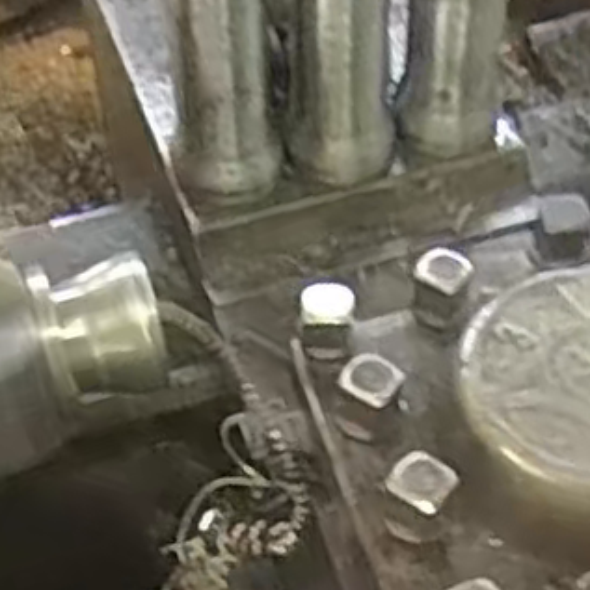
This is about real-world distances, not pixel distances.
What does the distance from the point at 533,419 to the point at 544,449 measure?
0.010m

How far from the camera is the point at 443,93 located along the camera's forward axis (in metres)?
0.647

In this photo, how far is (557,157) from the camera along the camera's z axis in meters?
0.740

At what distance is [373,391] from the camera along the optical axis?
39.0 centimetres

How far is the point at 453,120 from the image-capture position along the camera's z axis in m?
0.658

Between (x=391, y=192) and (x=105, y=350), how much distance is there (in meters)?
0.223

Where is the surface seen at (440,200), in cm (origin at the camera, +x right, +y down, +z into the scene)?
(7.5, -4.9, 66.1)

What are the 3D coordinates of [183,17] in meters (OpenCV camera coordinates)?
(-0.050, -0.124, 0.577)

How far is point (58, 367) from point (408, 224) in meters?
0.245

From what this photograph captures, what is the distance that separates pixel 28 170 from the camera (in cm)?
147.4

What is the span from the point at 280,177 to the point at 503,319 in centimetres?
27.7

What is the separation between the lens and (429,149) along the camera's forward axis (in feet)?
2.193

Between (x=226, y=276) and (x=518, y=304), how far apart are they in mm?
270

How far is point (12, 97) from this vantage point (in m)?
1.564

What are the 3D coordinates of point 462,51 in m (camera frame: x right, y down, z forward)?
(0.082, -0.119, 0.630)

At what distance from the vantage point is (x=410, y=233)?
2.180ft

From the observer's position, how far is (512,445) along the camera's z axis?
36.8 centimetres

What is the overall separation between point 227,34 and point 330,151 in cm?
9.3
